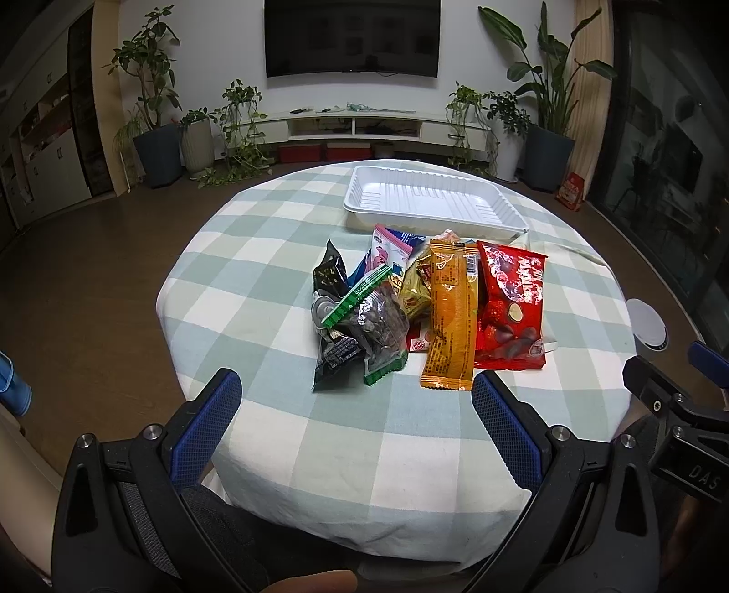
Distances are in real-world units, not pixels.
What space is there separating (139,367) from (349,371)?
94.6 cm

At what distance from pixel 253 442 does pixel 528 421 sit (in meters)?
0.17

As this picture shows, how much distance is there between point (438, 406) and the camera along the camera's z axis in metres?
0.19

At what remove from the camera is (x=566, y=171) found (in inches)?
66.65

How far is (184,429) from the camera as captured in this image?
0.06 m

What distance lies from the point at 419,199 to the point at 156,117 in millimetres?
2493

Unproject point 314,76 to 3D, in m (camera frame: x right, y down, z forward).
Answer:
(-0.316, -1.644, 1.681)

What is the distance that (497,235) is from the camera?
350 millimetres

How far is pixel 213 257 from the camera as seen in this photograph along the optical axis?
323mm

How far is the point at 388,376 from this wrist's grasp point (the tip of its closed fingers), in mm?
89

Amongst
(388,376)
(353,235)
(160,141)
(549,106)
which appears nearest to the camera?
(388,376)

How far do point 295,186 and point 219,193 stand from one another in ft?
4.92

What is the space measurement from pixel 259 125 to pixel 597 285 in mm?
2067

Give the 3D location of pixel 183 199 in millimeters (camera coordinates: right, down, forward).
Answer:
(-1218, -650, 1651)

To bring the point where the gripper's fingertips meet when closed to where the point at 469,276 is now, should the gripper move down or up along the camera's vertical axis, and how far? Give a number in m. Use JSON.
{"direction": "up", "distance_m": 0.047}

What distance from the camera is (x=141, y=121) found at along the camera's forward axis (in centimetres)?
153.4

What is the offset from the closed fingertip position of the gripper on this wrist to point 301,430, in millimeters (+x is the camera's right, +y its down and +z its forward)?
(-37, 61, 44)

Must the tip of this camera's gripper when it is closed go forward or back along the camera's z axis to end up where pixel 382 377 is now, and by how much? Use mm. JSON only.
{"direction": "forward", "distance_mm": 79}

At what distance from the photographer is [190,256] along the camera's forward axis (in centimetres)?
32.5

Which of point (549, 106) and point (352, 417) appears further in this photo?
point (549, 106)

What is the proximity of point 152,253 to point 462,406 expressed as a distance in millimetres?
1572

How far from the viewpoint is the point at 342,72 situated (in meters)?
1.66

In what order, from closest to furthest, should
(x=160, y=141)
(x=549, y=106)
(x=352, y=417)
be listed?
(x=352, y=417)
(x=549, y=106)
(x=160, y=141)

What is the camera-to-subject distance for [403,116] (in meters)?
1.67

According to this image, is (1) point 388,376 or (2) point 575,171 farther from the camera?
(2) point 575,171

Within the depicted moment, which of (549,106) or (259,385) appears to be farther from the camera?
(549,106)

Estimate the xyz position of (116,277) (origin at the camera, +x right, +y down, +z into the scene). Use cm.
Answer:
(-125.1, -7.3, 107.8)
